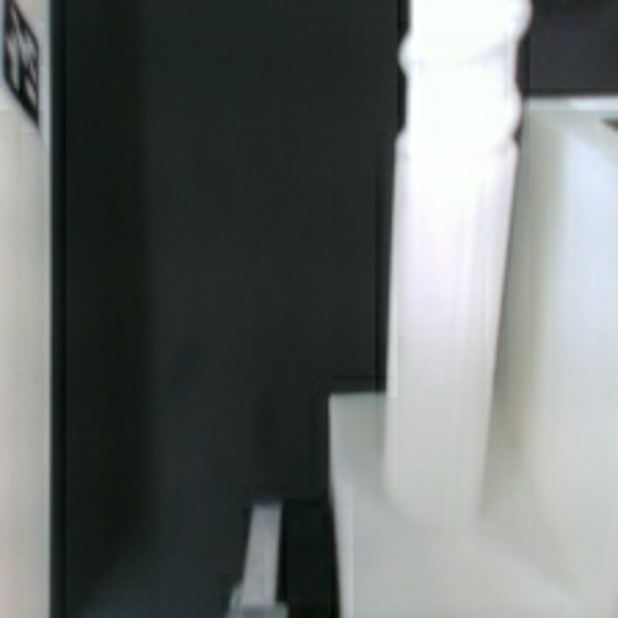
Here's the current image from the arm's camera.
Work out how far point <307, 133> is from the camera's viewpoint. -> ~16.9 cm
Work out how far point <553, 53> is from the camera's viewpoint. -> ~17.9 cm
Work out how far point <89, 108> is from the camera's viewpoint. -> ~16.7 cm
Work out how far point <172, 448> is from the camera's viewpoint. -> ~14.7 cm
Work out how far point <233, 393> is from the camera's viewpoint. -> ~15.1 cm
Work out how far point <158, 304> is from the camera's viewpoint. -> ~15.5 cm
